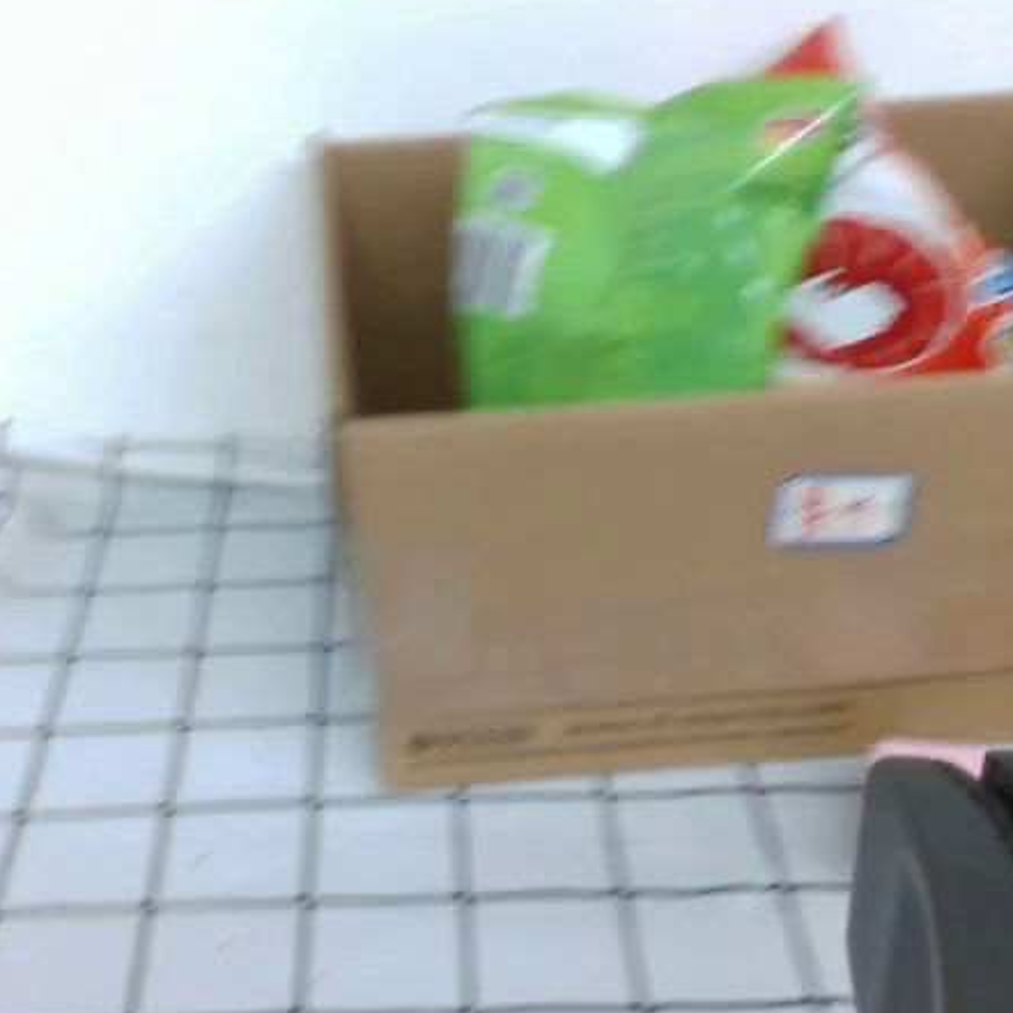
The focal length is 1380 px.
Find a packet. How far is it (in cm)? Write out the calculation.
Pixel: (635, 240)
Endpoints: (455, 258), (817, 229)
Size in the image = sqrt((817 - 455)^2 + (258 - 229)^2) = 363 px
Actual size: about 11.6 cm
Distance from the camera = focal length * actual size / size in the image = 1380 * 11.6 / 363 = 44.1 cm
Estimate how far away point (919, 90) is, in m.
0.568
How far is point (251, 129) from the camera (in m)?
0.570
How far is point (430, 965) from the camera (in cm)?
42.1
